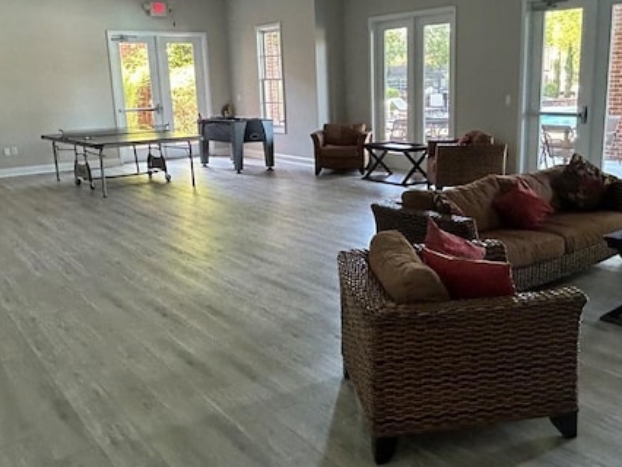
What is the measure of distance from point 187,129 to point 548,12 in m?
6.58

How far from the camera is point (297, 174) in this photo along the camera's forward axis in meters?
9.04

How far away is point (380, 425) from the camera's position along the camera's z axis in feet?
7.33

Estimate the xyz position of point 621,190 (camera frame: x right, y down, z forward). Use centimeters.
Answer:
(214, -30, 420)

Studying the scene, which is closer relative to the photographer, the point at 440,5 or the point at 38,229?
the point at 38,229

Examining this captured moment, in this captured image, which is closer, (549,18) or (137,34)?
(549,18)

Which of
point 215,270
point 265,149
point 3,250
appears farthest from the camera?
point 265,149

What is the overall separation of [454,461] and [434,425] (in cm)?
15

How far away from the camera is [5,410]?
2.82m

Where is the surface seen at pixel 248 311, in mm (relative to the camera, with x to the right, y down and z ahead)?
(-367, 468, 3819)

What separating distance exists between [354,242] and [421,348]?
3.12 meters

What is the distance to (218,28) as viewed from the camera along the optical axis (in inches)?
440

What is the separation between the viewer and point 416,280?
7.11ft

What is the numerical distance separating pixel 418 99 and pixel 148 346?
609cm

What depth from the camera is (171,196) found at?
7667mm

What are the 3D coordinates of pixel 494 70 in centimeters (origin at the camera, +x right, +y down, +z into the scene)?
(215, -191, 725)

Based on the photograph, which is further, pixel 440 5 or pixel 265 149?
pixel 265 149

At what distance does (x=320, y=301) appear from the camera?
3.93m

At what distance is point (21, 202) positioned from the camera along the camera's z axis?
7.64 metres

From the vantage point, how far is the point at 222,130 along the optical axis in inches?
366

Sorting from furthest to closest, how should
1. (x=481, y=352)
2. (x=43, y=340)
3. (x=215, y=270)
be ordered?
1. (x=215, y=270)
2. (x=43, y=340)
3. (x=481, y=352)

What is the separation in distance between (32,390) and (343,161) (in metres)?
6.26

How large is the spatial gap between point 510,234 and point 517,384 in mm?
1608
